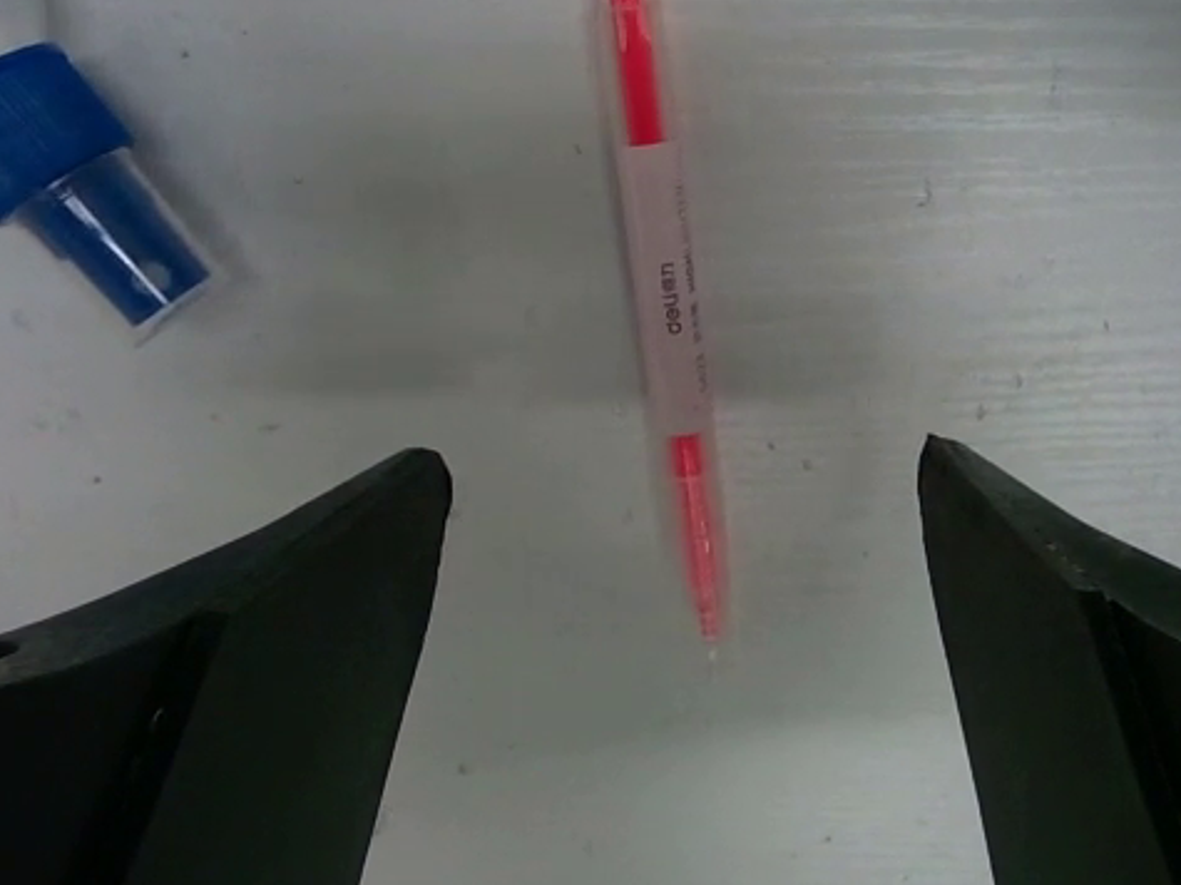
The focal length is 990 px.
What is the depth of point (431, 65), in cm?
14.9
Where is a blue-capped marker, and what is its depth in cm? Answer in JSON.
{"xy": [23, 135], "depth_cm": 13.1}
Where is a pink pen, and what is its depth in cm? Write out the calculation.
Pixel: (647, 157)
Edge pixels: (626, 226), (688, 218)
Size in pixels = sqrt((688 - 626)^2 + (226 - 218)^2) = 63 px
Real size: about 1.0 cm
Depth = focal length * real size / size in pixels = 990 * 1.0 / 63 = 15.7 cm
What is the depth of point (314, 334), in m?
0.167
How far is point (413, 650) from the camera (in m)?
0.134
